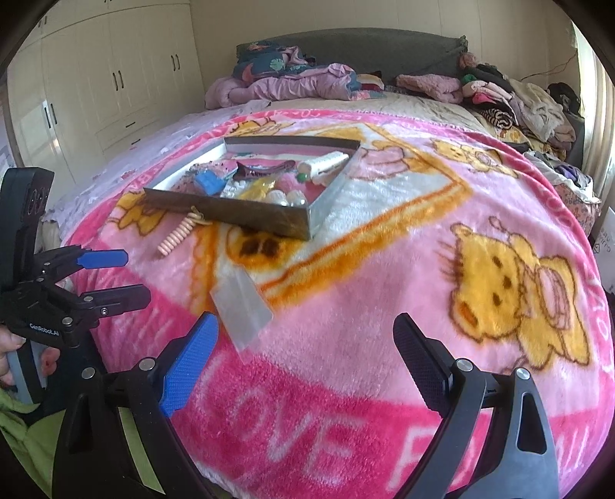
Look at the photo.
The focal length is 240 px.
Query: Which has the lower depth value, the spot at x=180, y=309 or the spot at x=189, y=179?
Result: spot at x=180, y=309
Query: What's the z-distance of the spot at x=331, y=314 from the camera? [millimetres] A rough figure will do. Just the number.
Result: 178
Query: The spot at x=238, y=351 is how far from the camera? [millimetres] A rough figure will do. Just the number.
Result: 155
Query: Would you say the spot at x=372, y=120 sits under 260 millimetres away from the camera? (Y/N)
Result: N
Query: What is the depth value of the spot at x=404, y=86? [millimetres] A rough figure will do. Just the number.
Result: 1325
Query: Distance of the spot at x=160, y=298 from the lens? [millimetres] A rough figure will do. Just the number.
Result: 210
